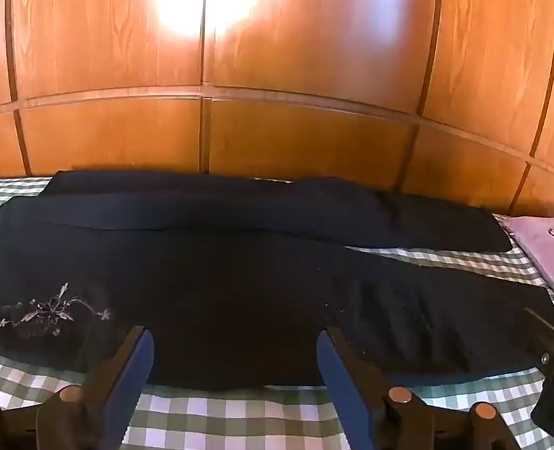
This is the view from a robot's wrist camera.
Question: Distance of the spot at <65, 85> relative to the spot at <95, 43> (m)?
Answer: around 0.097 metres

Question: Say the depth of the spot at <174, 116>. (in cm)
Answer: around 49.3 centimetres

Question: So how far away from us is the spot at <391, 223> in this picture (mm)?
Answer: around 433 millimetres

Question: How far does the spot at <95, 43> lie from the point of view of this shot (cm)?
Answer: around 39.9 centimetres

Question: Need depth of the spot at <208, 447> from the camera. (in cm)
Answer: around 17.2 centimetres

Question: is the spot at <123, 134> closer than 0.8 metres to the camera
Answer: yes

